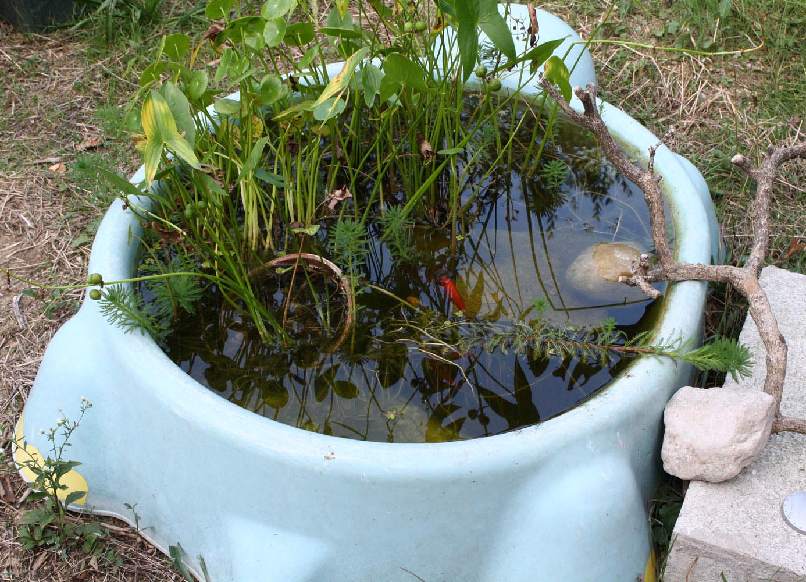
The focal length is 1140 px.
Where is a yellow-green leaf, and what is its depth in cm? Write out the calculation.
Pixel: (341, 77)
Edges: (313, 109), (367, 47)
Apparent size = √((367 - 313)² + (109 - 47)²) = 82 px
True size ≈ 11.8 cm
Depth = focal length · true size / apparent size = 1140 · 11.8 / 82 = 164.0 cm
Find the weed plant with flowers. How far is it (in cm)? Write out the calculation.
Pixel: (56, 492)
Edges: (59, 410), (60, 547)
Apparent size = √((60 - 59)² + (547 - 410)²) = 137 px
True size ≈ 23.1 cm
Depth = focal length · true size / apparent size = 1140 · 23.1 / 137 = 192.2 cm
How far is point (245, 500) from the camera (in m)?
1.70
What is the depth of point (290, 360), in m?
1.86
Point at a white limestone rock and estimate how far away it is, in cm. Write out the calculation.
Pixel: (715, 431)
Edges: (662, 456), (774, 404)
Apparent size = √((774 - 662)² + (456 - 404)²) = 123 px
True size ≈ 18.8 cm
Depth = focal length · true size / apparent size = 1140 · 18.8 / 123 = 174.2 cm
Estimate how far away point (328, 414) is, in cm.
178.0
